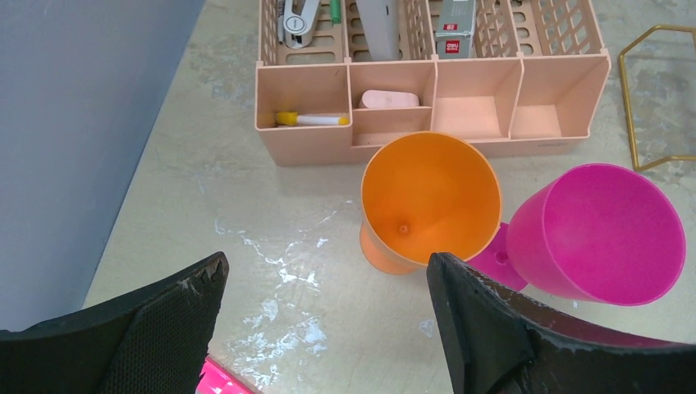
> Going sideways from the right border of the picture to the orange cup located at 431,188, would the path cross the pink cup located at 595,242's horizontal position?
yes
> If this photo were printed on thin paper and viewed from the printed side, on which side would the pink cup located at 595,242 be: right or left?
right
